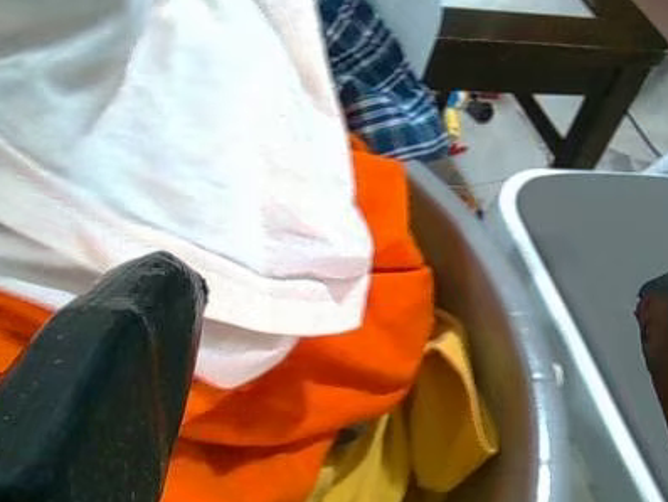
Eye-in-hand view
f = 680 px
> dist the point at column 132, row 477 to the point at column 172, row 164?
[A] 0.201 metres
[B] 0.113 metres
B
> dist the point at column 342, row 357 to the point at column 365, row 197?
[A] 0.027 metres
[B] 0.058 metres
B
> dist the point at column 216, row 154 to the point at column 61, row 413?
[A] 0.057 metres
[B] 0.087 metres
[C] 0.135 metres
[D] 0.037 metres
C
